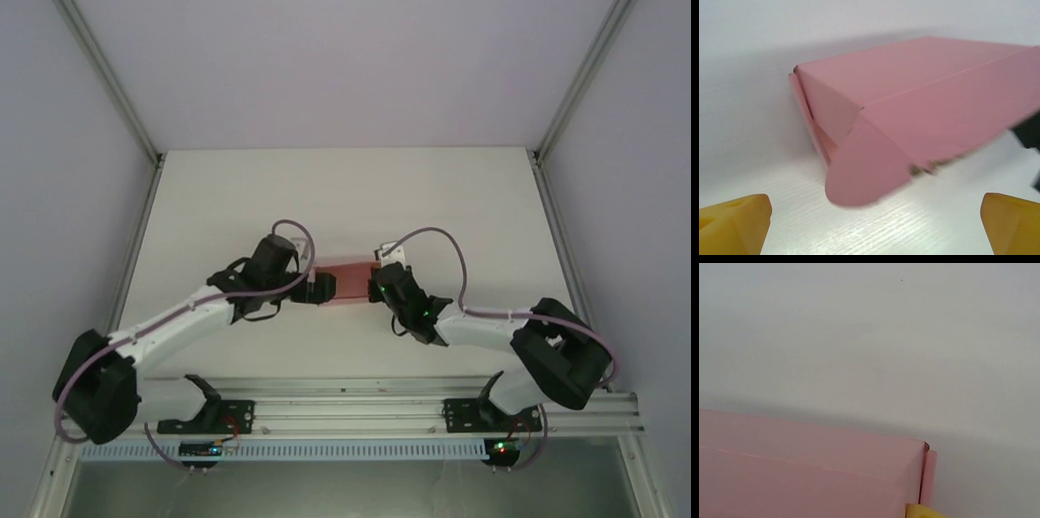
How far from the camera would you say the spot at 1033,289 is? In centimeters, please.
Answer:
28.6 centimetres
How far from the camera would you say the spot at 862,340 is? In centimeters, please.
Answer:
27.6 centimetres
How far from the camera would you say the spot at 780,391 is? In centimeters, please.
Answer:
25.3 centimetres
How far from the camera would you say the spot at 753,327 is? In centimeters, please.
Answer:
31.3 centimetres
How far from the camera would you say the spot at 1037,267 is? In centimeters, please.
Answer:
30.7 centimetres
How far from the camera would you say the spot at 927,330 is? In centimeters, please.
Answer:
27.2 centimetres
